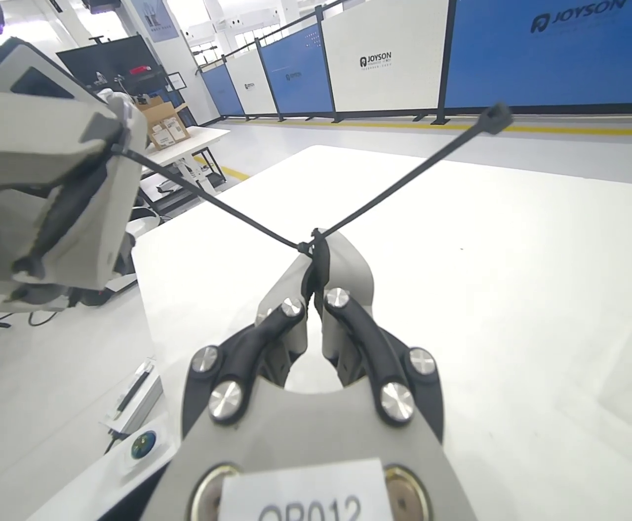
camera depth of pixel x=103, y=341: 1.3 m
range to pixel x=263, y=283: 0.3 m
distance from camera to pixel x=333, y=43: 2.5 m
pixel x=525, y=142 depth estimate: 1.6 m
pixel x=522, y=45 vs pixel x=533, y=471 closest: Pixel x=533, y=471
